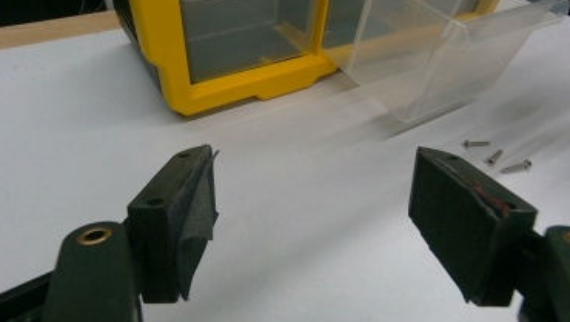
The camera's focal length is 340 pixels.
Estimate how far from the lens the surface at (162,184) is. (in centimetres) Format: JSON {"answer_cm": 7.7}
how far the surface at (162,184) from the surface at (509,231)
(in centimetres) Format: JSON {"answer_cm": 7.4}
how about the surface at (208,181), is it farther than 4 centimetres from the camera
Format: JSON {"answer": true}
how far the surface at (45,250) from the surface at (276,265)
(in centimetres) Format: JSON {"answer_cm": 12.5}
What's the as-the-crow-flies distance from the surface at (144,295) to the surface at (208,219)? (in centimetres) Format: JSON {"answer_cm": 2.5}
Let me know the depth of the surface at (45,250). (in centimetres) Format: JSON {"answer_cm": 17.7}
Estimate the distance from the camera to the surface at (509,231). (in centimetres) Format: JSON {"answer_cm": 6.7}
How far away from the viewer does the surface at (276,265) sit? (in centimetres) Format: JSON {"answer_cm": 18.5}
